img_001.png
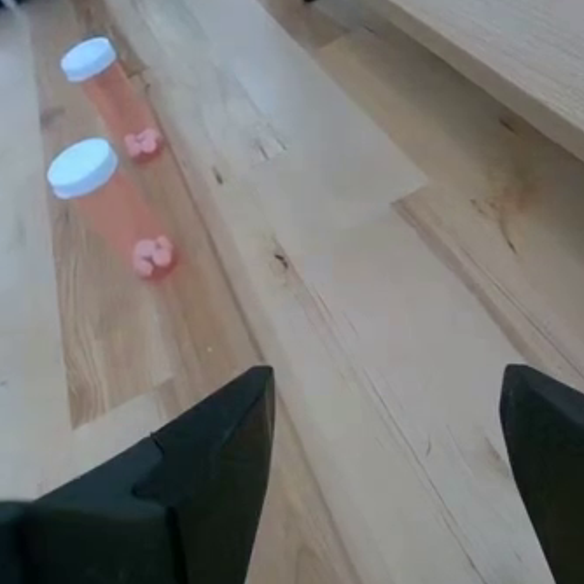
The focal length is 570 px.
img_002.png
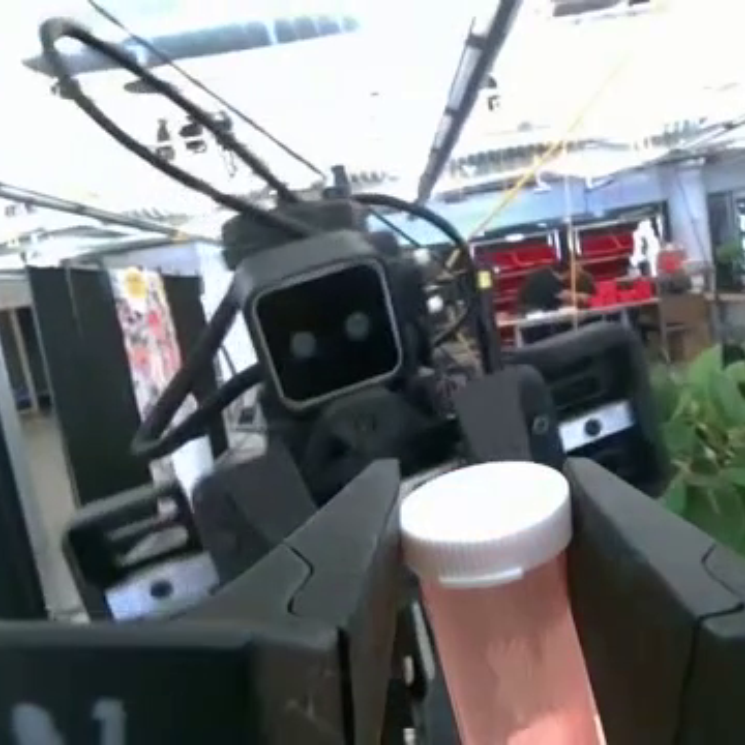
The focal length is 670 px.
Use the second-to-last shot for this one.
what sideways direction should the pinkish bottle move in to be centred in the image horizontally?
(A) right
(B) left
(A)
